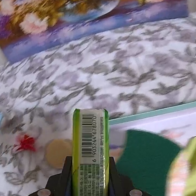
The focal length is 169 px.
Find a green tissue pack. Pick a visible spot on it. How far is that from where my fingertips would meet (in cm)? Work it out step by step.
Where the fingertips would meet: pixel (88, 163), depth ~ 12.9 cm
Green tissue pack: pixel (90, 162), depth ~ 9.5 cm
Forward = object depth - fingertip depth = 9.5 - 12.9 = -3.4 cm
Right of the fingertips ~ 0.1 cm
Down from the fingertips ~ -1.0 cm
Distance = sqrt(forward**2 + right**2 + down**2) = sqrt((-3.4)**2 + 0.1**2 + (-1.0)**2) = 3.5 cm
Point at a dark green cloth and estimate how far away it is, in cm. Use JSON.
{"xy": [145, 157], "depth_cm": 17.2}
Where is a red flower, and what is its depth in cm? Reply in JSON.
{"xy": [27, 143], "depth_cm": 31.0}
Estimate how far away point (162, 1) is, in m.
0.340
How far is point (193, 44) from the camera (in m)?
0.310
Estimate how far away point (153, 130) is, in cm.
25.4
